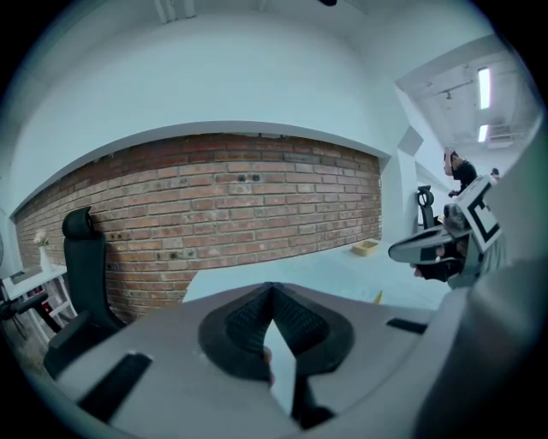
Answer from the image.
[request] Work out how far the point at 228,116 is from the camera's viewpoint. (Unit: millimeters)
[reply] 439 mm
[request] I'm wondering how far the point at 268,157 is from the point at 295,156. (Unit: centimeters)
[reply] 16.0 cm
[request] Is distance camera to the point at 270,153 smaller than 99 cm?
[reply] yes
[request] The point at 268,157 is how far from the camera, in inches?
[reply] 25.1 in
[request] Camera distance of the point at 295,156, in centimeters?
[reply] 67.8 cm
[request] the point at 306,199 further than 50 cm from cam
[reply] yes
